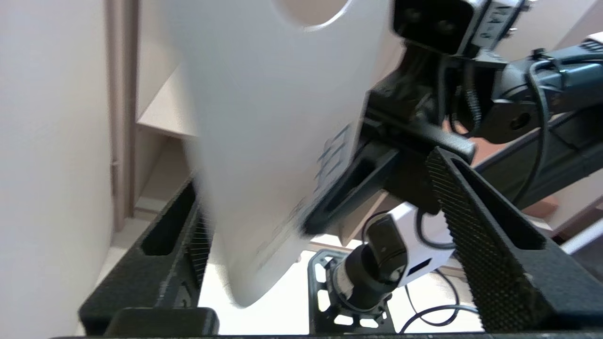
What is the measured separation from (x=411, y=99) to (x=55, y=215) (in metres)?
0.64

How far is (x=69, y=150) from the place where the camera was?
21.67 inches

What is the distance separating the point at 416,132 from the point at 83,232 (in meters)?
0.80

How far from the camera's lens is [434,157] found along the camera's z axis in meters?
0.12

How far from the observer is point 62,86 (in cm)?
48.2

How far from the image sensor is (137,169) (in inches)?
38.51

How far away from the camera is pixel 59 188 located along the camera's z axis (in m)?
0.54

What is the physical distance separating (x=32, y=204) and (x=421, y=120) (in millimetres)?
567

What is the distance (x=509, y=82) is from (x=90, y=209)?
843 millimetres

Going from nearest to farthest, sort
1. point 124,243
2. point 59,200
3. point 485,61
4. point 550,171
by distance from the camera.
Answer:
point 485,61, point 550,171, point 59,200, point 124,243

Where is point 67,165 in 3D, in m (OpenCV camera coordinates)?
(-0.429, -0.016, 0.553)

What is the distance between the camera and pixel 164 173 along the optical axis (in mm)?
1181

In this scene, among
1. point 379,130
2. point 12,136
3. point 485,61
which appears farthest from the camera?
point 12,136

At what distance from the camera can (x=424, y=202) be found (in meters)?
0.20

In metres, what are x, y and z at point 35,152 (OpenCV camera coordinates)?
(-0.391, -0.031, 0.443)

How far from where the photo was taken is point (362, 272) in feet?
1.49

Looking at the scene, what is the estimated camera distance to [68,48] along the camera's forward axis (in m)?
0.47

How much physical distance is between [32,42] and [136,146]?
522 millimetres

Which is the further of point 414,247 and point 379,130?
point 414,247

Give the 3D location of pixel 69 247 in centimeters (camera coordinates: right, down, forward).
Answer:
(-49.1, 15.7, 64.0)

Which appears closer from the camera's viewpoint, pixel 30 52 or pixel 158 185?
pixel 30 52

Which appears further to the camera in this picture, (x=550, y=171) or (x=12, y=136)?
(x=12, y=136)

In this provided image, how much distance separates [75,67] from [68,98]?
53 mm
